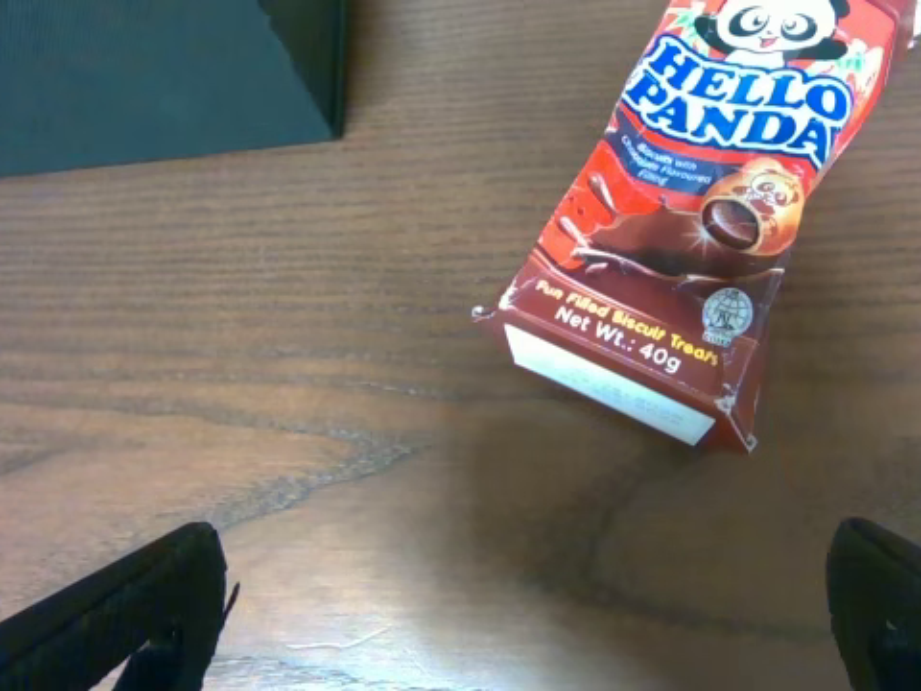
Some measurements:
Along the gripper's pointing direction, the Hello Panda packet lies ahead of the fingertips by 6 centimetres.
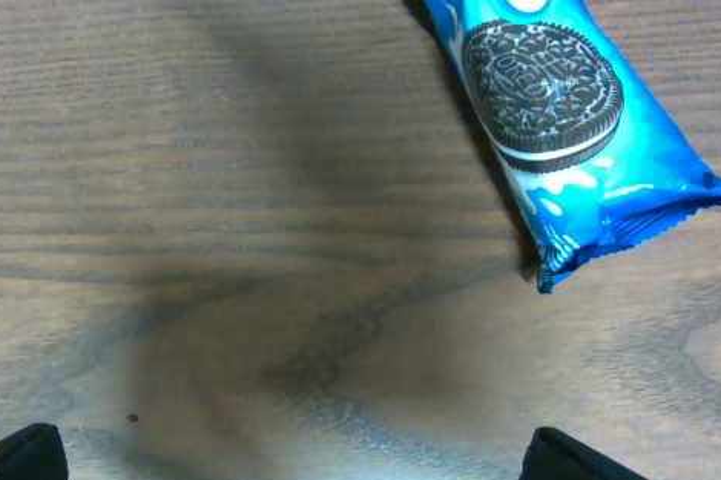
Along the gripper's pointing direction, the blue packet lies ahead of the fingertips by 6 centimetres.
